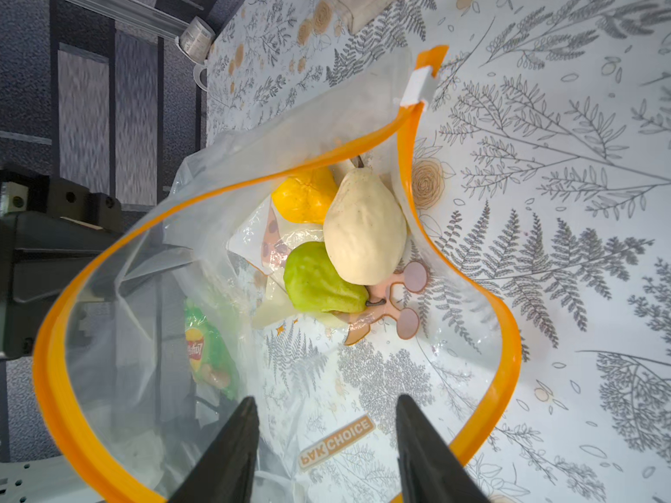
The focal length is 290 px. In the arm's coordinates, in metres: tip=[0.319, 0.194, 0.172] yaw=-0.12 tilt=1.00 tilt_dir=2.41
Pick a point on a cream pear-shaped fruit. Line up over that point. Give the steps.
Cream pear-shaped fruit: at (367, 228)
Where the gripper would land: (503, 338)
Error right in the image ≈ -0.077 m
Error up in the image ≈ 0.068 m
Image right, in the arm's axes = (cos(yaw), sin(yaw)) = (cos(-0.12), sin(-0.12)) = (0.993, -0.120)
Image up, in the arm's axes = (-sin(yaw), cos(yaw)) = (0.120, 0.993)
Move = error right · image right + error up · image up = -0.077 · (0.993, -0.120) + 0.068 · (0.120, 0.993) = (-0.068, 0.077) m
Target = tip + move = (0.319, 0.194) + (-0.068, 0.077) = (0.251, 0.271) m
Distance to move = √((-0.068)² + 0.077²) = 0.103 m
Lined up before moving (within 0.02 m)? 0.103 ≥ 0.02, so no
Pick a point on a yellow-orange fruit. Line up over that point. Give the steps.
Yellow-orange fruit: at (303, 200)
Where the gripper would land: (503, 338)
Error right in the image ≈ -0.169 m
Error up in the image ≈ 0.100 m
Image right, in the arm's axes = (cos(yaw), sin(yaw)) = (cos(-0.12), sin(-0.12)) = (0.993, -0.120)
Image up, in the arm's axes = (-sin(yaw), cos(yaw)) = (0.120, 0.993)
Move = error right · image right + error up · image up = -0.169 · (0.993, -0.120) + 0.100 · (0.120, 0.993) = (-0.156, 0.120) m
Target = tip + move = (0.319, 0.194) + (-0.156, 0.120) = (0.163, 0.314) m
Distance to move = √((-0.156)² + 0.120²) = 0.197 m
Lined up before moving (within 0.02 m)? 0.197 ≥ 0.02, so no
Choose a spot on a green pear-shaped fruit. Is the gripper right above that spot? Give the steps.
Green pear-shaped fruit: at (321, 279)
Where the gripper would land: (503, 338)
Error right in the image ≈ -0.145 m
Error up in the image ≈ 0.027 m
Image right, in the arm's axes = (cos(yaw), sin(yaw)) = (cos(-0.12), sin(-0.12)) = (0.993, -0.120)
Image up, in the arm's axes = (-sin(yaw), cos(yaw)) = (0.120, 0.993)
Move = error right · image right + error up · image up = -0.145 · (0.993, -0.120) + 0.027 · (0.120, 0.993) = (-0.141, 0.044) m
Target = tip + move = (0.319, 0.194) + (-0.141, 0.044) = (0.178, 0.238) m
Distance to move = √((-0.141)² + 0.044²) = 0.148 m
Lined up (within 0.02 m)? 0.148 ≥ 0.02, so no
